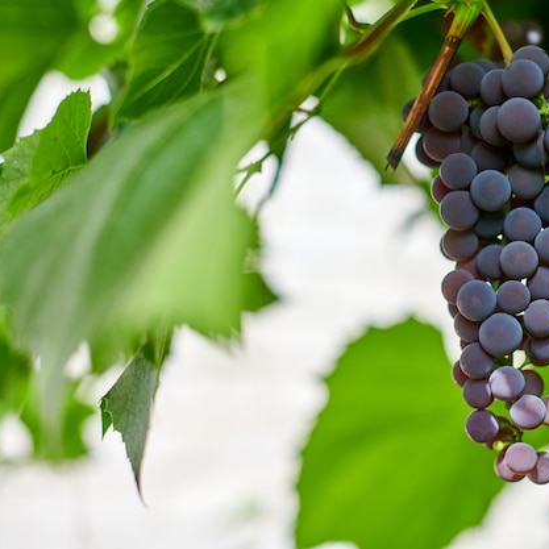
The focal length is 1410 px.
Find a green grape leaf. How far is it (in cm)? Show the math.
Pixel: (136, 236)
Edge pixels: (25, 344), (262, 112)
Span in the image = √((262 − 25)² + (344 − 112)²) = 332 px
Real span ≈ 9.4 cm
Depth = focal length × real span ÷ span in the image = 1410 × 9.4 ÷ 332 = 39.9 cm
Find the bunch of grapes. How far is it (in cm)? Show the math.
Pixel: (507, 242)
Edge pixels: (515, 53), (515, 479)
Span in the image = 479 − 53 = 426 px
Real span ≈ 15.2 cm
Depth = focal length × real span ÷ span in the image = 1410 × 15.2 ÷ 426 = 50.3 cm
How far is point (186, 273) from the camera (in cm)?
37.2
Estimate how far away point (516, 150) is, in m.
0.50
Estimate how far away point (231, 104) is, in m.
0.43
